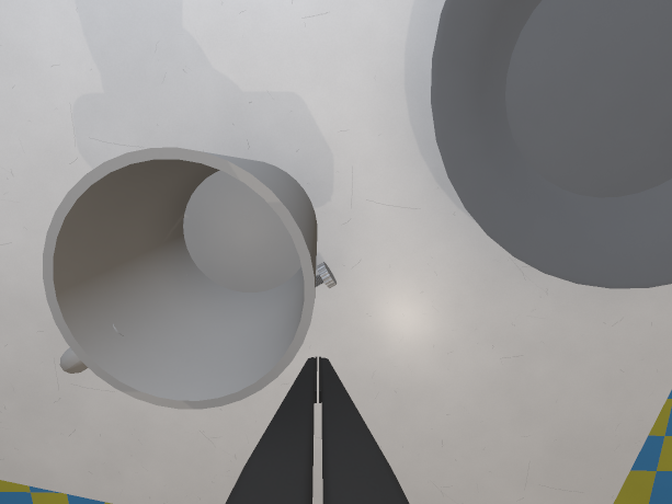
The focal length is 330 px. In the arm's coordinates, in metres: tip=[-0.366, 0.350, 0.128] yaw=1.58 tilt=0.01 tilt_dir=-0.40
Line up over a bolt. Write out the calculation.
Bolt: pixel (325, 276)
Going straight down, the gripper lands at: (318, 317)
Offset right in the image ~ 0.003 m
Offset up in the image ~ 0.030 m
Image right, in the arm's axes = (cos(yaw), sin(yaw)) = (cos(1.58), sin(1.58)) = (-0.009, 1.000)
Image up, in the arm's axes = (-sin(yaw), cos(yaw)) = (-1.000, -0.009)
Move = offset right * image right + offset up * image up = 0.003 * (-0.009, 1.000) + 0.030 * (-1.000, -0.009) = (-0.030, 0.003) m
Target = tip + move = (-0.366, 0.350) + (-0.030, 0.003) = (-0.396, 0.353) m
Length of the move = sqrt((-0.030)**2 + 0.003**2) = 0.030 m
Already lined up (within 0.02 m)? 0.030 >= 0.02, so no
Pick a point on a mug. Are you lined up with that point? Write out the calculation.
Mug: pixel (182, 275)
Going straight down, the gripper lands at: (318, 317)
Offset right in the image ~ -0.070 m
Offset up in the image ~ 0.034 m
Image right, in the arm's axes = (cos(yaw), sin(yaw)) = (cos(1.58), sin(1.58)) = (-0.009, 1.000)
Image up, in the arm's axes = (-sin(yaw), cos(yaw)) = (-1.000, -0.009)
Move = offset right * image right + offset up * image up = -0.070 * (-0.009, 1.000) + 0.034 * (-1.000, -0.009) = (-0.033, -0.070) m
Target = tip + move = (-0.366, 0.350) + (-0.033, -0.070) = (-0.399, 0.280) m
Length of the move = sqrt((-0.033)**2 + (-0.070)**2) = 0.077 m
Lined up (within 0.02 m)? 0.077 >= 0.02, so no
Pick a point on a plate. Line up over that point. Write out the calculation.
Plate: pixel (611, 122)
Going straight down, the gripper lands at: (318, 317)
Offset right in the image ~ 0.147 m
Offset up in the image ~ 0.109 m
Image right, in the arm's axes = (cos(yaw), sin(yaw)) = (cos(1.58), sin(1.58)) = (-0.009, 1.000)
Image up, in the arm's axes = (-sin(yaw), cos(yaw)) = (-1.000, -0.009)
Move = offset right * image right + offset up * image up = 0.147 * (-0.009, 1.000) + 0.109 * (-1.000, -0.009) = (-0.110, 0.146) m
Target = tip + move = (-0.366, 0.350) + (-0.110, 0.146) = (-0.476, 0.496) m
Length of the move = sqrt((-0.110)**2 + 0.146**2) = 0.183 m
Already lined up (within 0.02 m)? 0.183 >= 0.02, so no
